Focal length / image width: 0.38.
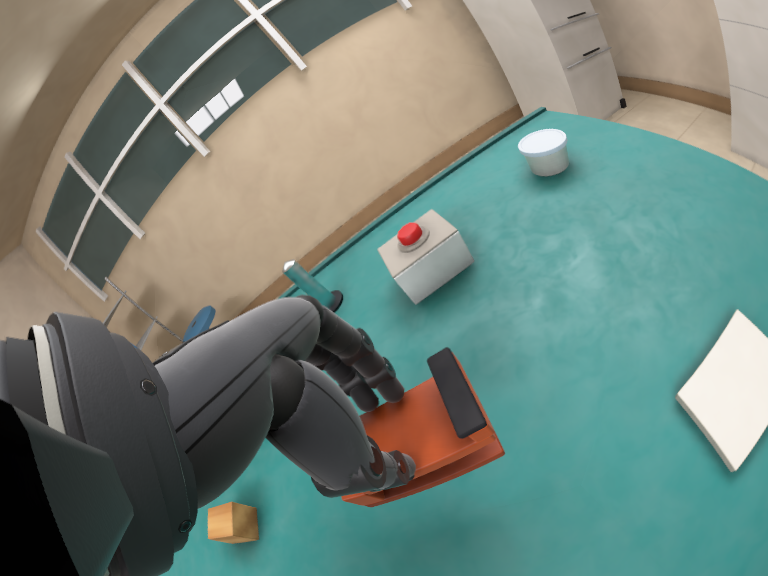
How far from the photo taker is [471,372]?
0.309 metres

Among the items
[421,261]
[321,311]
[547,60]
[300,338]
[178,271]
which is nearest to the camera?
[300,338]

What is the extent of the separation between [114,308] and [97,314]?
1.285 m

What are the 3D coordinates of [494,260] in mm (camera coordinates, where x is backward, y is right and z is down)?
(-395, 157, -39)

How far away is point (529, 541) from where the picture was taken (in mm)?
159

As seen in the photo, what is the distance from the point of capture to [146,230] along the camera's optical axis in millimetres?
2084

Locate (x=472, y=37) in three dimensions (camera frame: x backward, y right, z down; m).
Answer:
(-1.881, 0.807, -2.283)

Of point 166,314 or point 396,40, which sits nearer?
point 396,40

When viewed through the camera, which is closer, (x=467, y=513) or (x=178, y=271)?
(x=467, y=513)

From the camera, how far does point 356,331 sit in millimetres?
163

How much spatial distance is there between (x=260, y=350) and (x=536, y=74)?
2.582 m

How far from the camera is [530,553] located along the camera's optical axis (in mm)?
150

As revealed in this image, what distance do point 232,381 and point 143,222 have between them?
3.038m

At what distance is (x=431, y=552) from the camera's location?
0.638 ft

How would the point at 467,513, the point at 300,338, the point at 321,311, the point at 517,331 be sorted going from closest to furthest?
the point at 300,338 < the point at 321,311 < the point at 467,513 < the point at 517,331

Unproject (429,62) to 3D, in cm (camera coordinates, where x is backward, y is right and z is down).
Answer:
(-197.5, 39.3, -194.8)

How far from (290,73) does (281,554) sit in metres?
2.631

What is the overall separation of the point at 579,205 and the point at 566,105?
2.082m

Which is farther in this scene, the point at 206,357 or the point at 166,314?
the point at 166,314

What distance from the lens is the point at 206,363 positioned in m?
0.060

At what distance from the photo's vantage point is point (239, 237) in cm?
242.6

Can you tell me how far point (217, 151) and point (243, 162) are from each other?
25.7 centimetres

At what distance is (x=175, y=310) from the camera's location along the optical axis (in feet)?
8.543
